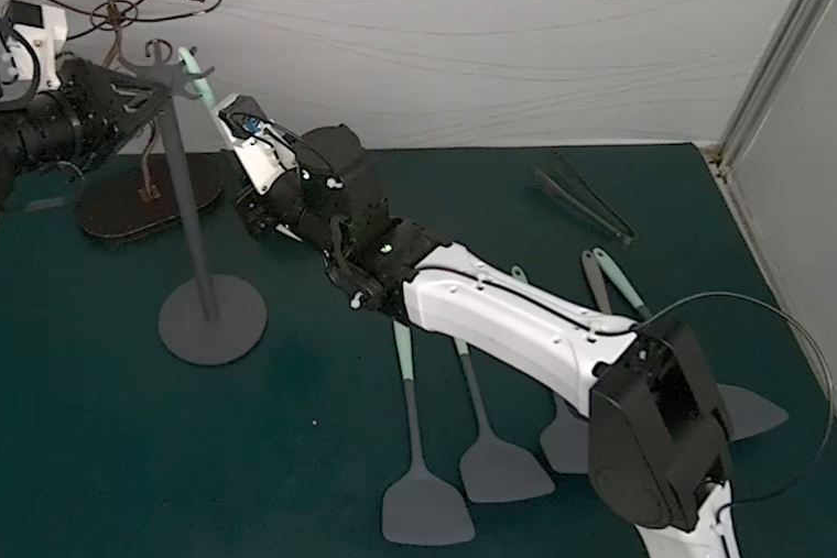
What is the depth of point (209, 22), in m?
0.912
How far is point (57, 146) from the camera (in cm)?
63.6
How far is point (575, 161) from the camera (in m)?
1.206
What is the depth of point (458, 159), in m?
1.219
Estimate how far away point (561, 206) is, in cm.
119.0
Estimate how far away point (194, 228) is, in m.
0.891
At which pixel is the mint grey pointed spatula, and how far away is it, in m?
(602, 260), 1.112 m
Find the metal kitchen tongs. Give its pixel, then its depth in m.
(627, 232), 1.143 m
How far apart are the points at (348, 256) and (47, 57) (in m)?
0.299
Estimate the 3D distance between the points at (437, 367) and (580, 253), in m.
0.277
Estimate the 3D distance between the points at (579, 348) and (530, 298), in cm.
6.0
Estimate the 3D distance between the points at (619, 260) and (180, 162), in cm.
64.5
